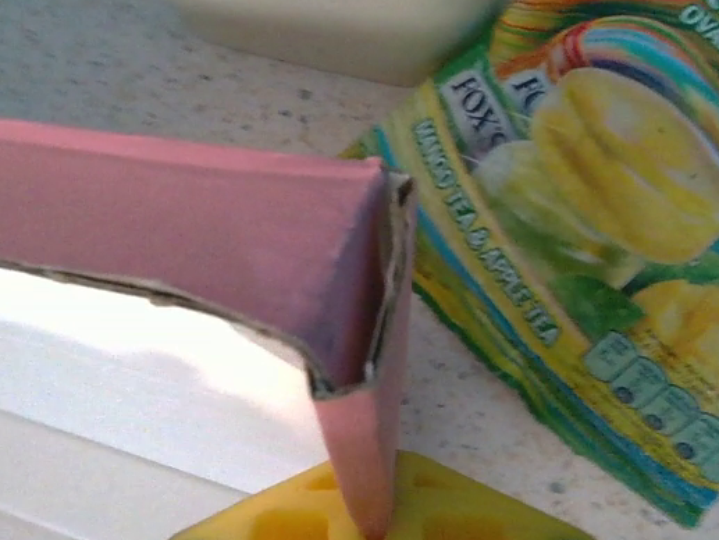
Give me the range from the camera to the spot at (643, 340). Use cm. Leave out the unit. 12.0
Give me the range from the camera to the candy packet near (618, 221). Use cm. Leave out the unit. 12.4
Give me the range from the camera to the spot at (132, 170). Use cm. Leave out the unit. 6.4
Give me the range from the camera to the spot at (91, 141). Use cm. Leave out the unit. 6.8
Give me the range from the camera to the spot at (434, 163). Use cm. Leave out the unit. 14.7
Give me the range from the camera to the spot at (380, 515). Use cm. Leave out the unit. 6.6
